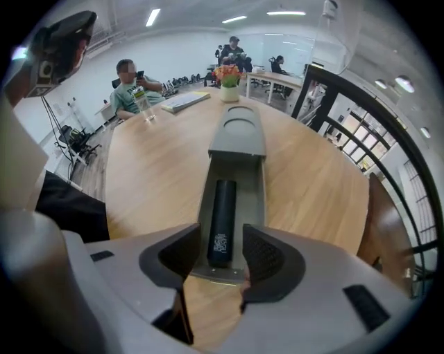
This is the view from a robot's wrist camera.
Find the distance between the long grey case near x=236, y=131 and the camera.
A: 24.1 cm
B: 228.0 cm
C: 50.9 cm
D: 107.8 cm
Answer: A: 24.1 cm
Taking depth into account, what's the distance between pixel x=203, y=133 and the long grey case near x=236, y=131?
A: 8.3 cm
B: 15.4 cm
Answer: B: 15.4 cm
In this picture, how far from the camera is pixel x=290, y=109?
A: 208.8 cm
B: 356.7 cm
Answer: A: 208.8 cm
